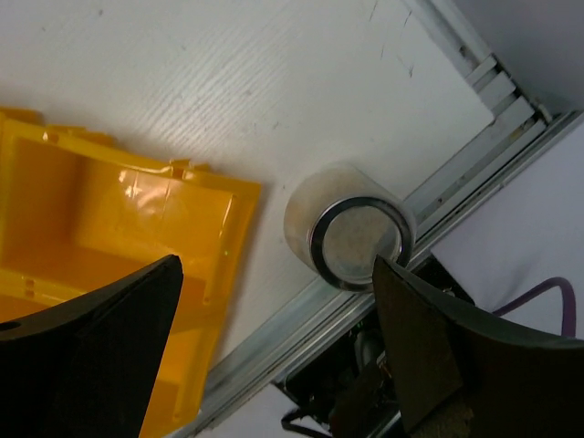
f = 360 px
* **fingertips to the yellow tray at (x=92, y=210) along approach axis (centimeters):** 14
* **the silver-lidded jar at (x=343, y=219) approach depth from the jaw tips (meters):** 0.07
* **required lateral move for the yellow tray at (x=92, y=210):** left
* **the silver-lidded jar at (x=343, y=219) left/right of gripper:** right
